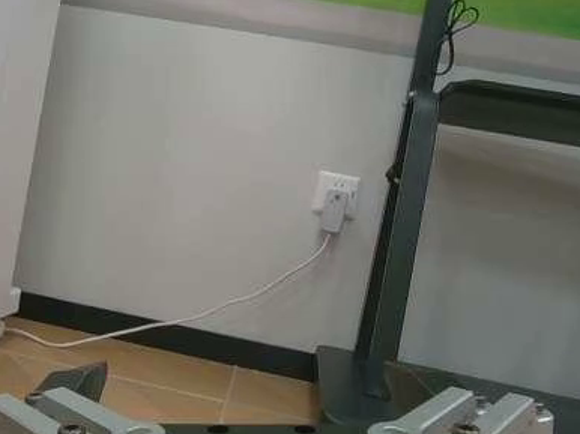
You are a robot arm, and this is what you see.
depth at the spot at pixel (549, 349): 1.24 meters
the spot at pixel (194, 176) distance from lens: 1.23 meters
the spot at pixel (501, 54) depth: 1.23 meters
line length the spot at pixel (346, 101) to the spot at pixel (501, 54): 0.32 meters
